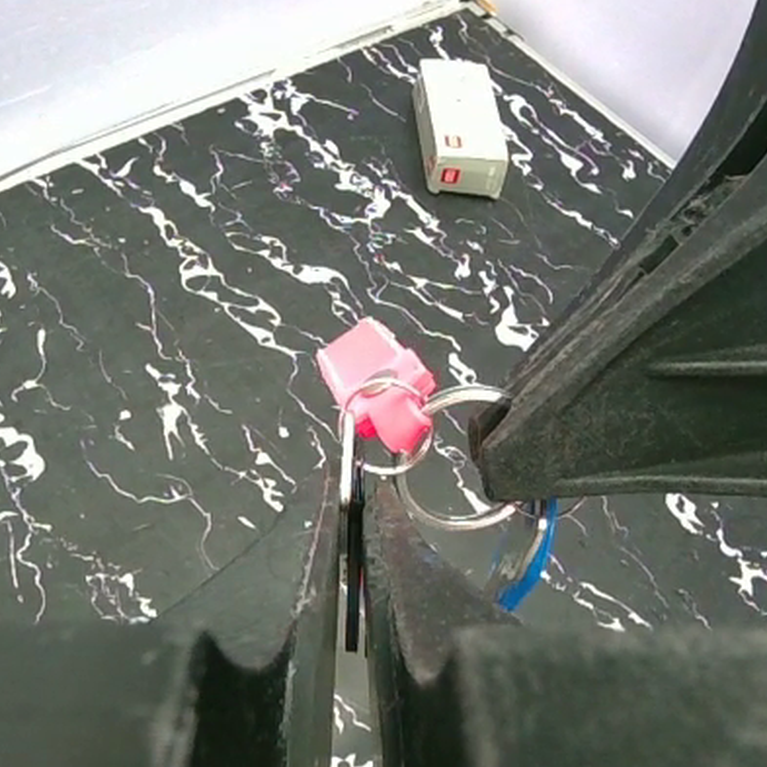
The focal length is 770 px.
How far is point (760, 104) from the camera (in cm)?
13.2
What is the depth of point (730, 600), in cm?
43.2
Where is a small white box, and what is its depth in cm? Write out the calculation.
Position in the image: (455, 102)
Edge pixels: (420, 135), (499, 122)
Apparent span = sqrt((499 - 420)^2 + (135 - 122)^2) = 80 px
Real span: about 5.9 cm
Depth = focal length * real span / apparent span = 770 * 5.9 / 80 = 56.8 cm
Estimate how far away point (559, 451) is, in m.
0.138
